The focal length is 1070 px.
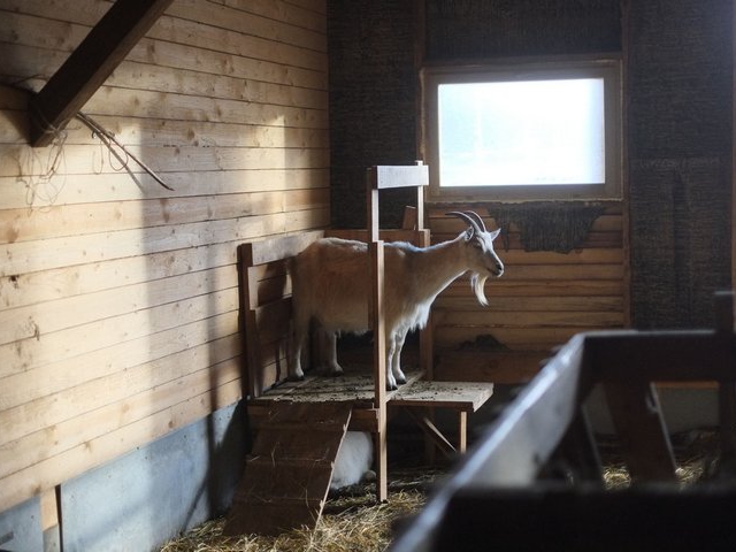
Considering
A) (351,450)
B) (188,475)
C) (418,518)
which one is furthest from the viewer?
(351,450)

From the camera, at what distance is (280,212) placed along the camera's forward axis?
6.43 metres

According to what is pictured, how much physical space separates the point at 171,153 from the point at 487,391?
2417 mm

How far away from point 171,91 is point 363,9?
241cm

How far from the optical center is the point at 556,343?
710 centimetres

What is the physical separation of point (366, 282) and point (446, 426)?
1593mm

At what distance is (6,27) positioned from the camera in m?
4.03

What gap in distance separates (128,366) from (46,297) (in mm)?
739

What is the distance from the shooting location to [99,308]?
15.2ft

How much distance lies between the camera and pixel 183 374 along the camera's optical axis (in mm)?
5370

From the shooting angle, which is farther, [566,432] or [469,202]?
[469,202]

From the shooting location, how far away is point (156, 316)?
16.7 feet

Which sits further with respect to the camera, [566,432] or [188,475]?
[188,475]

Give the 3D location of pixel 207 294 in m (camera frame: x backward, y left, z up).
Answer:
(-5.56, 0.84, -0.10)

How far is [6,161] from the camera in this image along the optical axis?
4020mm

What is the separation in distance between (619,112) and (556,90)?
444 mm

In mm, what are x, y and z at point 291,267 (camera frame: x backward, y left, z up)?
(-6388, 458, 52)

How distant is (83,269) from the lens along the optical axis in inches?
178

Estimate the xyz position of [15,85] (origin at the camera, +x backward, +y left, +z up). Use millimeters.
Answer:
(-4075, 1346, 727)

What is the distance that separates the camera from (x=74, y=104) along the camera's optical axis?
4.04m

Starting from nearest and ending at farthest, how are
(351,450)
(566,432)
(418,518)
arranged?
(418,518)
(566,432)
(351,450)

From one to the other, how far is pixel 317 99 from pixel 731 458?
495 cm

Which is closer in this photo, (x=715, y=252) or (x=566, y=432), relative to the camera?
(x=566, y=432)
